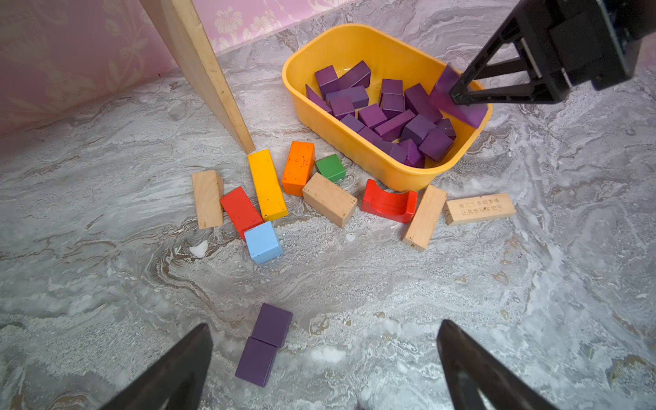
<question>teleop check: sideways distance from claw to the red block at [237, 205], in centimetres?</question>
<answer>Looks like 10.5 centimetres to the left.</answer>
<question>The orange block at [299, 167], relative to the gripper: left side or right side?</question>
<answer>Left, as far as I can tell.</answer>
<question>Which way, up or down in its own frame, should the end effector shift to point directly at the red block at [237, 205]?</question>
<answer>For pointing at the red block at [237, 205], the required vertical shift in the gripper's own frame is down.</answer>
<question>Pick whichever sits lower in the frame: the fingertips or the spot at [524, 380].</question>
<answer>The spot at [524, 380] is lower in the frame.</answer>
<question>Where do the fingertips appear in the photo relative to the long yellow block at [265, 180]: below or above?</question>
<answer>The fingertips appear below the long yellow block at [265, 180] in the photo.</answer>
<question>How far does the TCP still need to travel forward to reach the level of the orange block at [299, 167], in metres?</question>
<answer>Looks like 0.204 metres.</answer>
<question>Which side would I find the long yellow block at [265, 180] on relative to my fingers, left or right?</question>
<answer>Left, I think.</answer>
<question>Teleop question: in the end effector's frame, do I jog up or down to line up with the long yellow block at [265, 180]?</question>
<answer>To aim directly at the long yellow block at [265, 180], the end effector must shift, in its own frame, down.</answer>
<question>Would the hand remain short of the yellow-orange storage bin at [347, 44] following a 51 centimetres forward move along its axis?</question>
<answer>No.</answer>
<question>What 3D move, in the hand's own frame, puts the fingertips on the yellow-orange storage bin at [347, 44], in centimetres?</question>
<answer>It's 3.4 centimetres to the right, 12.9 centimetres up and 35.4 centimetres forward.</answer>
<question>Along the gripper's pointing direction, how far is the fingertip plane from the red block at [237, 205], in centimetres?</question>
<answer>Around 18.1 centimetres to go.</answer>
